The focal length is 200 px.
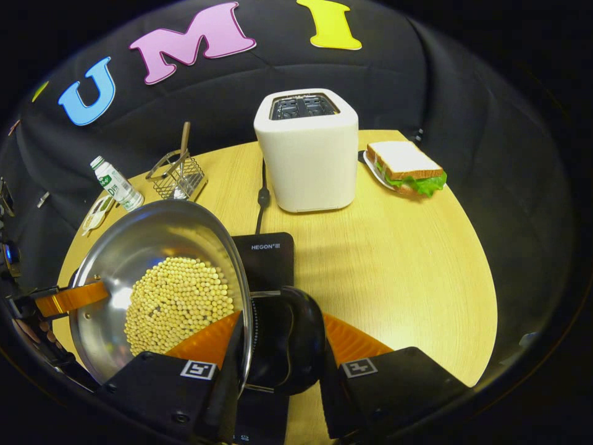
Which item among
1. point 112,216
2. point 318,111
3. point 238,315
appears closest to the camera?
point 238,315

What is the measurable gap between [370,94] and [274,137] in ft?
1.84

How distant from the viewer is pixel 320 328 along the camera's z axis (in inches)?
3.91

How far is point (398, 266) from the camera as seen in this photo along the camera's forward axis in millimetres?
228

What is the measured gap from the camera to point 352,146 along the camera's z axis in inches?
8.28

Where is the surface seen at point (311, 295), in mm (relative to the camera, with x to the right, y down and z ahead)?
(20, 98, 223)

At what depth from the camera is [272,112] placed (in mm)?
227

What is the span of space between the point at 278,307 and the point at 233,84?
64.0cm

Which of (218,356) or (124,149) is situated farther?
(124,149)

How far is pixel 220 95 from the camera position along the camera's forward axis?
0.46m

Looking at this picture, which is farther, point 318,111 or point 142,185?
point 142,185

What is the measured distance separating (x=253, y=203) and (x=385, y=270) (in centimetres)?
25.2

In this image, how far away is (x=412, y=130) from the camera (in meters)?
0.61

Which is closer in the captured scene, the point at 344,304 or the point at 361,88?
the point at 344,304

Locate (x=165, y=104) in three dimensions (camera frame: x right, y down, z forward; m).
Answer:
(-0.408, -0.446, 0.428)

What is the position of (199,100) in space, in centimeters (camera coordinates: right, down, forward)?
(-29.0, -44.2, 45.4)

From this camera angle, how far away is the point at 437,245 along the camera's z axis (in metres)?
0.23

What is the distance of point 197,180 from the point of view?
38.6cm

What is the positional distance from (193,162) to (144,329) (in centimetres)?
36.9

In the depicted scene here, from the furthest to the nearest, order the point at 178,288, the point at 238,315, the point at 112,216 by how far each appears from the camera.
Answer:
the point at 112,216
the point at 178,288
the point at 238,315

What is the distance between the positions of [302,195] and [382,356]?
23.7 centimetres

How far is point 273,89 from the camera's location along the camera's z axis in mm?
472

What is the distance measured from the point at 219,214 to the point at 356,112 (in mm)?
585
